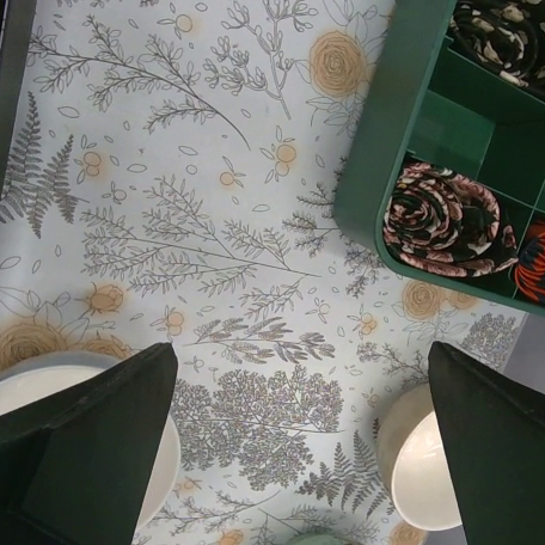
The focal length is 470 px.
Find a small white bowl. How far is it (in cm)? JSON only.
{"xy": [415, 472], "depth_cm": 39.3}
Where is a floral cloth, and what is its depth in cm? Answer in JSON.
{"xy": [542, 44], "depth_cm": 29.3}
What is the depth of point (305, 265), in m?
0.332
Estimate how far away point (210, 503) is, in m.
0.358
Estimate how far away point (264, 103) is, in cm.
29.3
